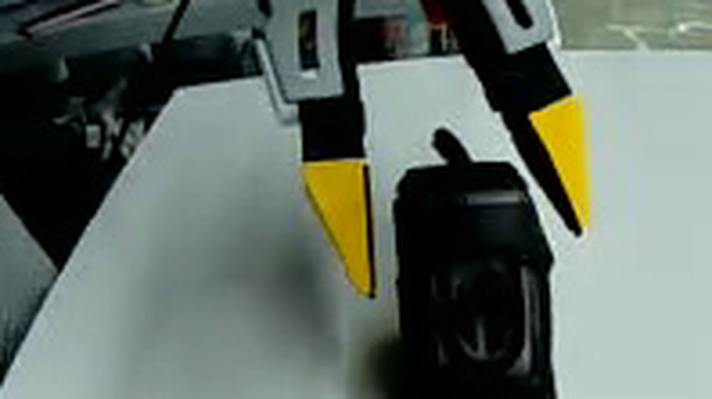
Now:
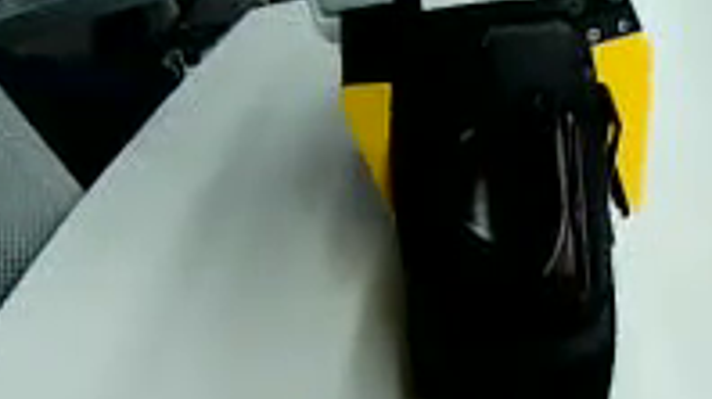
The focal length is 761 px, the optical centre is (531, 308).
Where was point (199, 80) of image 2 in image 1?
[144, 161]
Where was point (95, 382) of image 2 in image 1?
out of view
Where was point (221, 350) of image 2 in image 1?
out of view
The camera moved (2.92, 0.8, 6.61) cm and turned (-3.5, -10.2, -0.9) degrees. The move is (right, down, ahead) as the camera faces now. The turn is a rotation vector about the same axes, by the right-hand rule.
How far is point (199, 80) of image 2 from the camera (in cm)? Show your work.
In image 1: (144, 161)
Lens distortion: too large to triangulate
Depth ≈ 40.5 cm
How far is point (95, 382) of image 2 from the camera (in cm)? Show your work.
In image 1: out of view, so can't triangulate
Depth ≈ 20.6 cm
